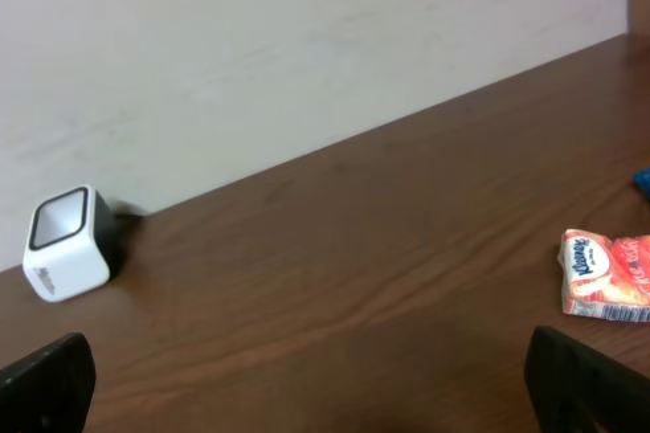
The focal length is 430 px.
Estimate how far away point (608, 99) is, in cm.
47.7
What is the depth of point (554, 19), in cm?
58.6
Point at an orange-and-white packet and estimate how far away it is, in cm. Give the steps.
Pixel: (638, 277)
Edges: (640, 321), (641, 237)
Span in the image = √((641 − 640)² + (321 − 237)²) = 84 px
Real span ≈ 5.1 cm
Distance = focal length × real span / span in the image = 430 × 5.1 / 84 = 26.1 cm
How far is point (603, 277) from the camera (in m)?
0.253
